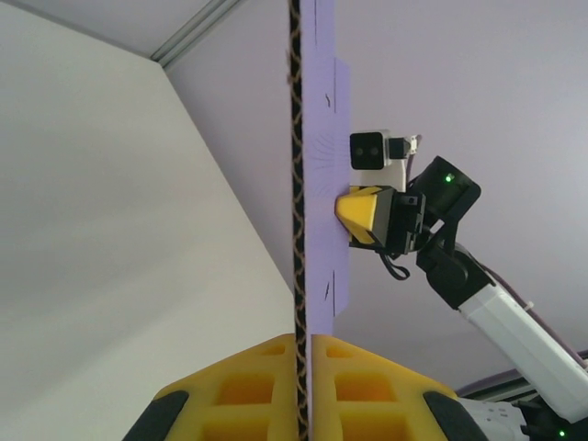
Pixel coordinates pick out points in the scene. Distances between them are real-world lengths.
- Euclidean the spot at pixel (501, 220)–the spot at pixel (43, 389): 780 mm
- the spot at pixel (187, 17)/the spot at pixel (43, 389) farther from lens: The spot at pixel (187, 17)
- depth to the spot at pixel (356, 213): 309 mm
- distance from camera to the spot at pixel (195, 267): 583 mm
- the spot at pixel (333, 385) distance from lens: 67 mm
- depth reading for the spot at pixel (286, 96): 803 mm
